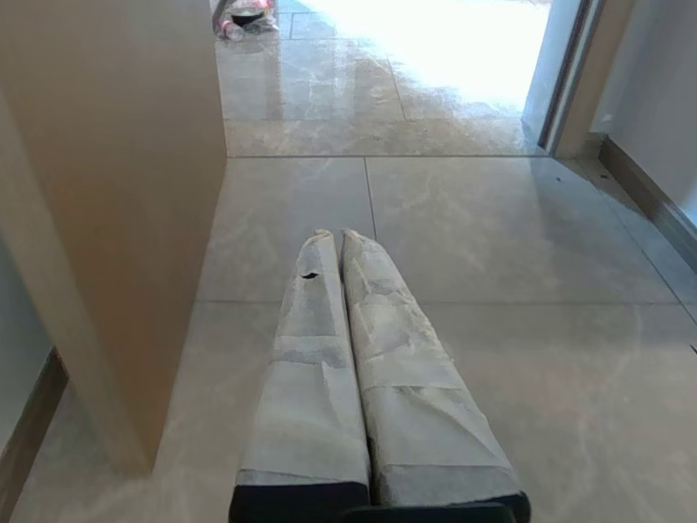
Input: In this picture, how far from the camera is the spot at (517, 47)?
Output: 2365 mm
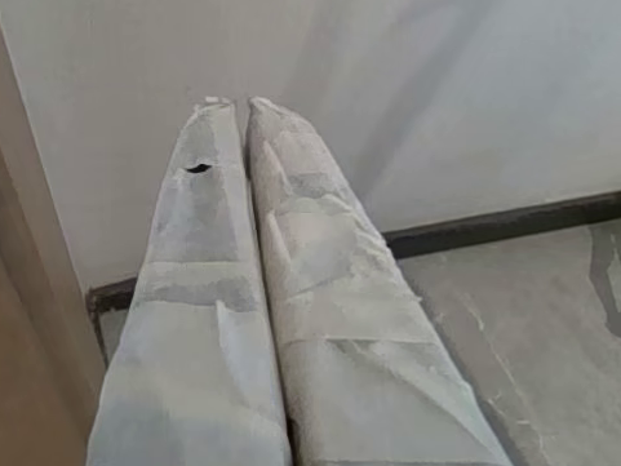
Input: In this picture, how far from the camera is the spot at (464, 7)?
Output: 519 mm
